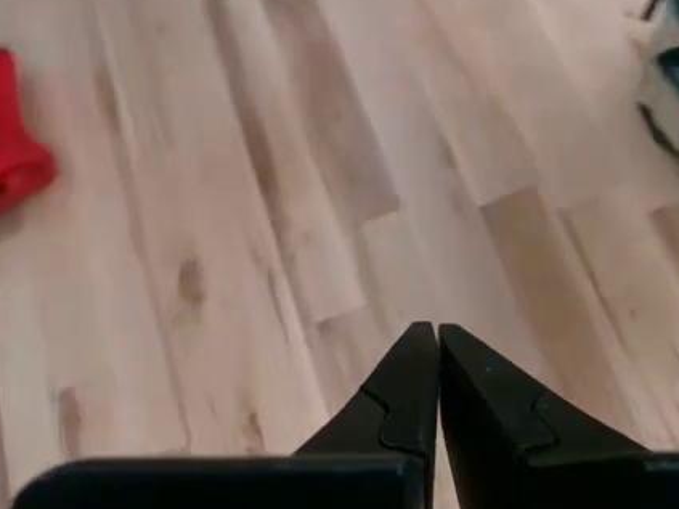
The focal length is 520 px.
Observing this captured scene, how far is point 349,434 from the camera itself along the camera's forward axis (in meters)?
0.062

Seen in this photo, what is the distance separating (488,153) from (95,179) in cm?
29.1

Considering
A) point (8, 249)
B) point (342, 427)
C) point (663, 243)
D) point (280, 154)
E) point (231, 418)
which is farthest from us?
point (8, 249)

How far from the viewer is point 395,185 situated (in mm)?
344

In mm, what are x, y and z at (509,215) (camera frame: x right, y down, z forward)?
(107, -24, 317)

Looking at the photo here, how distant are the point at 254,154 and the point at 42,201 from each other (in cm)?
17.2

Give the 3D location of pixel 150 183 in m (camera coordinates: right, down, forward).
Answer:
(-0.137, -0.052, 0.396)

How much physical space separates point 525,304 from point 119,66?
36.1 cm

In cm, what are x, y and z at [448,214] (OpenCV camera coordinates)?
(7.0, -2.6, 32.9)

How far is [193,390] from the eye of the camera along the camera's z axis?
13.72 inches

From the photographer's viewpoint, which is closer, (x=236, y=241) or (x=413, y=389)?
(x=413, y=389)

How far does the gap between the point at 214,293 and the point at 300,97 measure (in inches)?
5.96

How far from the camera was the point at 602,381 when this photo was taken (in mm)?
281

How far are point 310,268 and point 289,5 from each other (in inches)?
8.20

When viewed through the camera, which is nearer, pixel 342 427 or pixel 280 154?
pixel 342 427

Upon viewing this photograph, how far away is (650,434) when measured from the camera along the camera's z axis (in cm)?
26.8

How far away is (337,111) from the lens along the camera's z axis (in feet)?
1.209

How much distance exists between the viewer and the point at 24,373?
0.387 metres

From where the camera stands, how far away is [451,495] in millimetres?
290

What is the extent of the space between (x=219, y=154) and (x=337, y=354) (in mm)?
169

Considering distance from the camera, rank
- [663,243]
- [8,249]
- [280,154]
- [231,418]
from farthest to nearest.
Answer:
[8,249], [280,154], [231,418], [663,243]

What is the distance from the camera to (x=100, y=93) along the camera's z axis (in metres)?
0.429
